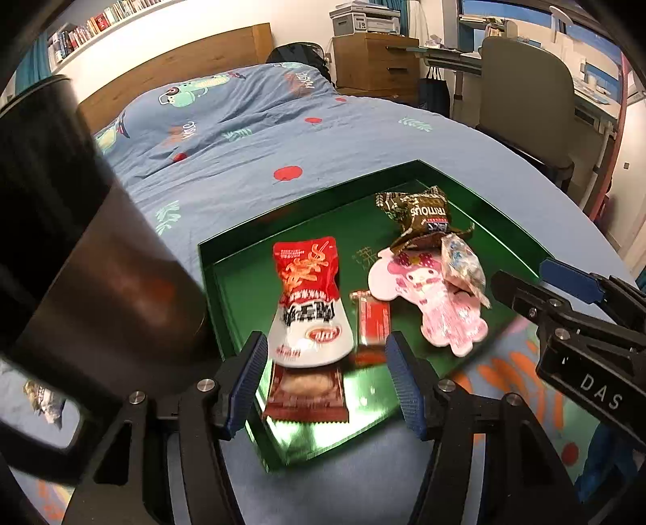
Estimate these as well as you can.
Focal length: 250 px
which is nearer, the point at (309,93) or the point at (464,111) point at (309,93)
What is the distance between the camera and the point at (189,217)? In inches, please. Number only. 12.1
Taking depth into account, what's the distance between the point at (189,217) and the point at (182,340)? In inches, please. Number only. 9.1
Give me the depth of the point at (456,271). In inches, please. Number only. 6.9
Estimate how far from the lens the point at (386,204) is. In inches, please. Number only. 9.3
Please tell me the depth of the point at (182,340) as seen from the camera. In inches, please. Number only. 5.4
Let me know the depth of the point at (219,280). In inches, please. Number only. 9.3
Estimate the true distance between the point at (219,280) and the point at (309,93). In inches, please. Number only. 35.3
